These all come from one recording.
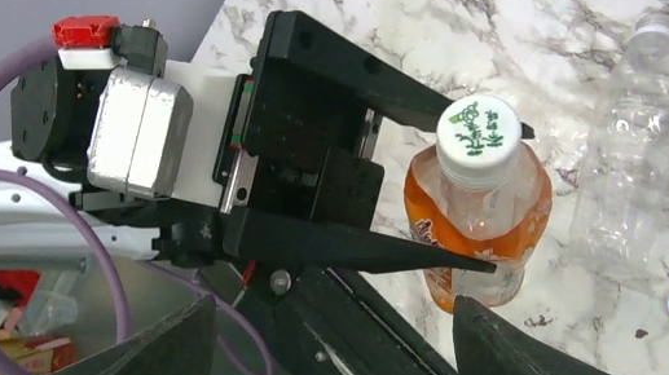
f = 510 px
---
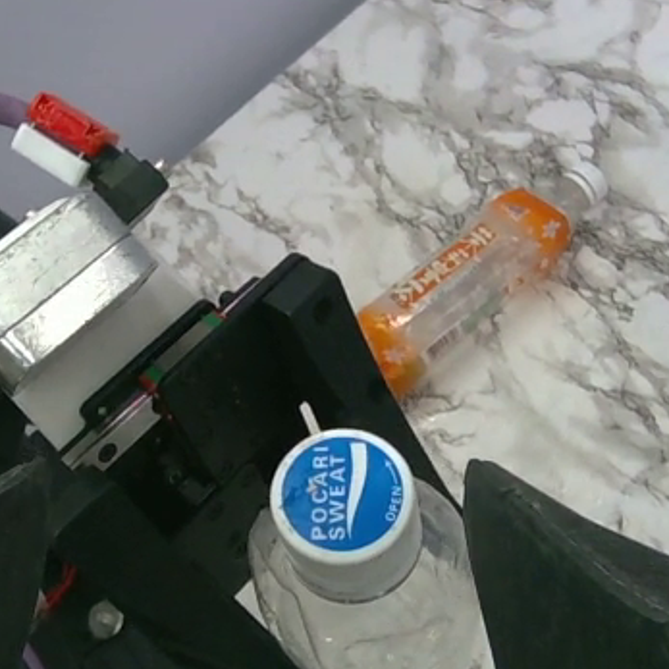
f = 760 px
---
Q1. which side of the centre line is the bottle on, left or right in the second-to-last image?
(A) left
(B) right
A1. (B)

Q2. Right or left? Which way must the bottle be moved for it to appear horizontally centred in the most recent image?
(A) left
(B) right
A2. (A)

